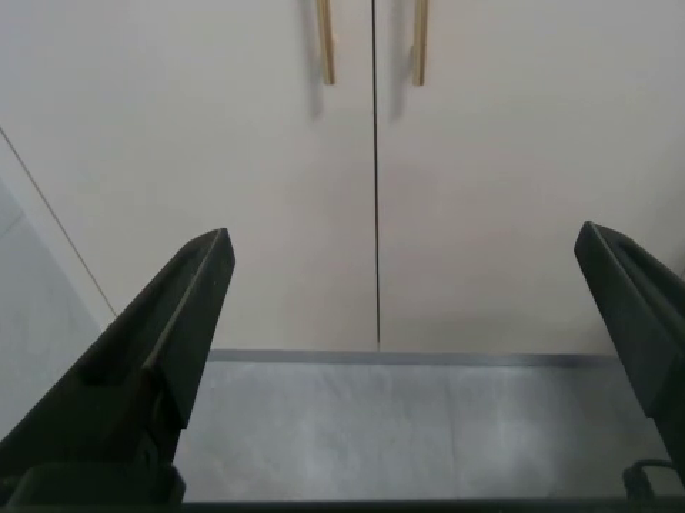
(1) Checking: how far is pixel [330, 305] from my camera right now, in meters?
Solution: 0.657m
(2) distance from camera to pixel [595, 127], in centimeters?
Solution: 43.5cm
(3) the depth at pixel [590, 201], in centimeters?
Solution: 49.8cm
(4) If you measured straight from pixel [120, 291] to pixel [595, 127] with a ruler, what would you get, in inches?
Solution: 24.4in
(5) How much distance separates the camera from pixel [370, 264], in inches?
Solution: 23.3in
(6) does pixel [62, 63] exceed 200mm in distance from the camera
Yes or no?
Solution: yes
